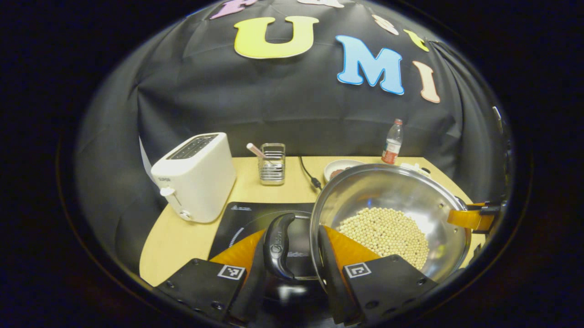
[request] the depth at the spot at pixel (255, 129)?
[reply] about 53.0 centimeters
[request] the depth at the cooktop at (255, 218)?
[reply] about 25.5 centimeters
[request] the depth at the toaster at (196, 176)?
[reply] about 23.8 centimeters
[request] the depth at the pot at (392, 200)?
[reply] about 21.8 centimeters
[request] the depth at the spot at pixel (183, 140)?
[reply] about 51.1 centimeters
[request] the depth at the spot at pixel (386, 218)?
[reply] about 19.3 centimeters
